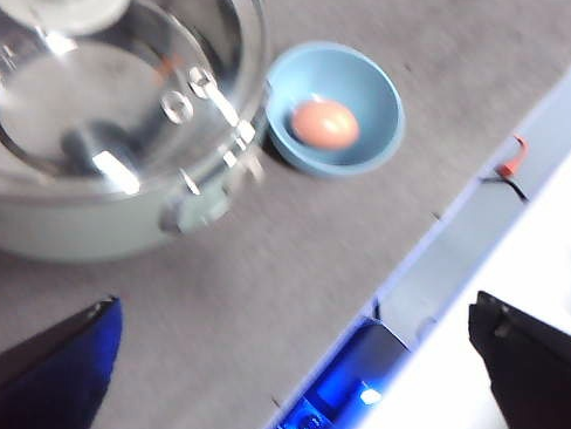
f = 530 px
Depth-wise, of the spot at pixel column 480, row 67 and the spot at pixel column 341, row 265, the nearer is the spot at pixel column 341, row 265.
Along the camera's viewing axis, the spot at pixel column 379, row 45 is 53.0 cm out.
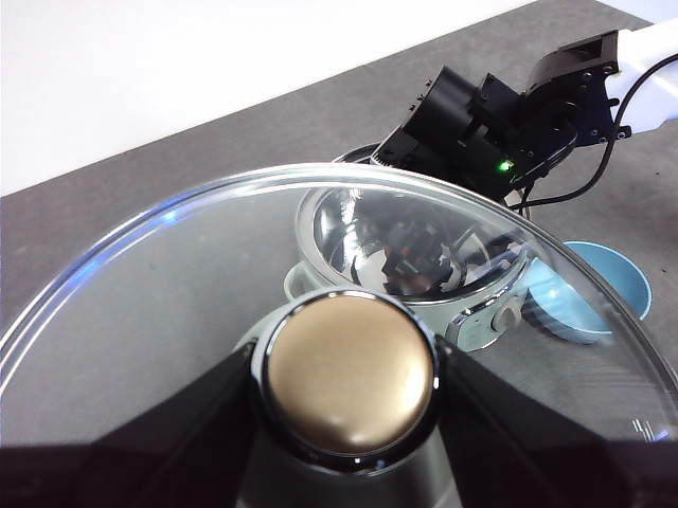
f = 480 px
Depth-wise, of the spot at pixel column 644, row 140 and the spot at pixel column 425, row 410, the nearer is the spot at pixel column 425, row 410.
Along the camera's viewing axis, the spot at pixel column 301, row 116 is 85.1 cm out.
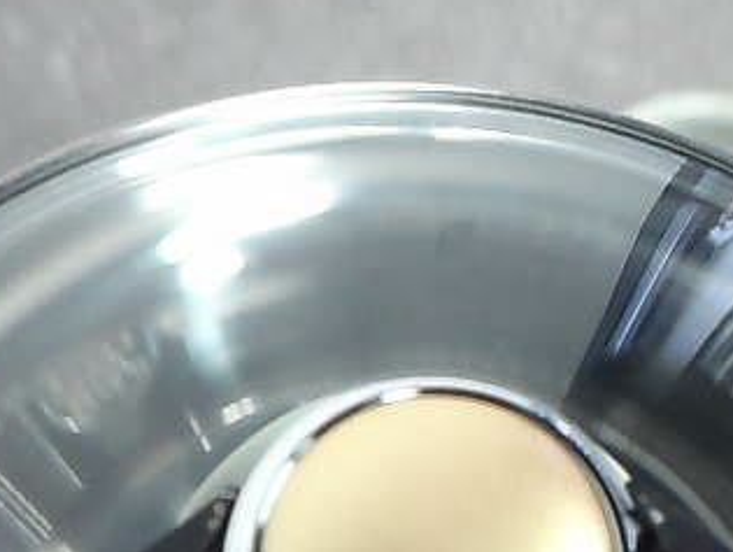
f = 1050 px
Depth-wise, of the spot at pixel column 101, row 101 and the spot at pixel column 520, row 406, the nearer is the spot at pixel column 520, row 406.
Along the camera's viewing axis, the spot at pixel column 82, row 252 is 19.7 cm out.
